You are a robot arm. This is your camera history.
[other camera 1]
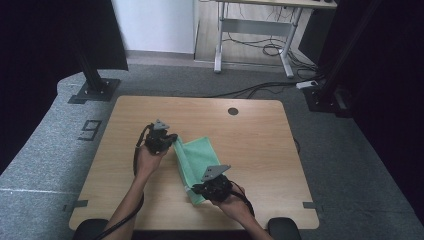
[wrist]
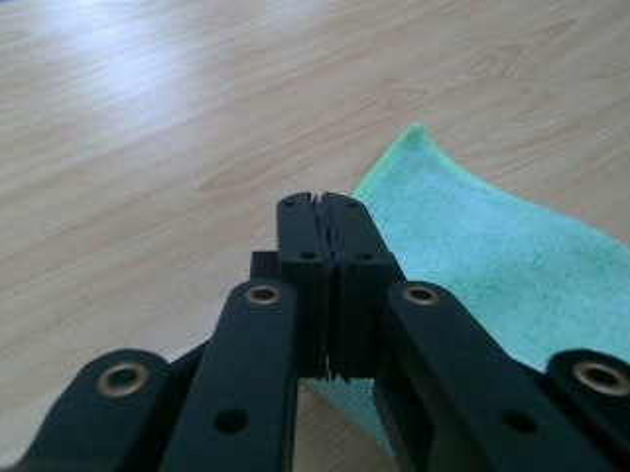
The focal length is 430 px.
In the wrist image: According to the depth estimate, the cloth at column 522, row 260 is 21.0 cm from the camera.
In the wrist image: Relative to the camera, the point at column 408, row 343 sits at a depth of 6.8 cm.
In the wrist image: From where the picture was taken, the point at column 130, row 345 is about 16.5 cm away.
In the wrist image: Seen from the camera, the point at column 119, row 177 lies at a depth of 20.8 cm.
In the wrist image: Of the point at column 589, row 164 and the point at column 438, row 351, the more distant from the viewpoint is the point at column 589, row 164.
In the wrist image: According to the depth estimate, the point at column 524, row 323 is 19.3 cm from the camera.
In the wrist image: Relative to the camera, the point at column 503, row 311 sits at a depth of 19.5 cm.
